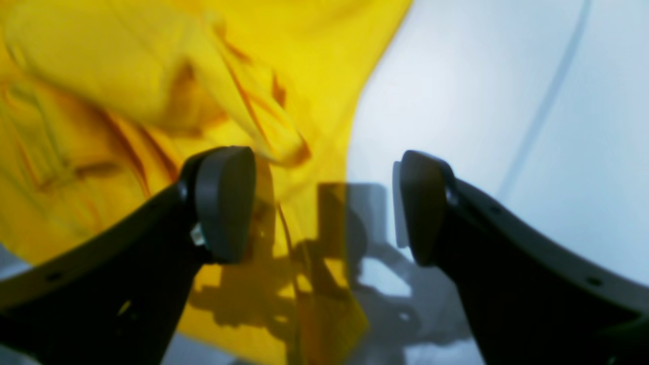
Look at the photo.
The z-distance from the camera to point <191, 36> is 5.1in.
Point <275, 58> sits 5.4in from the camera.
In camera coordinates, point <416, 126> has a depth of 5.2in.
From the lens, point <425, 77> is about 5.1in away.
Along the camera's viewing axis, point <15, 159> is 6.1in out.
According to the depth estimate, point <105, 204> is 5.5in from the camera.
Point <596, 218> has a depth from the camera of 4.9in.
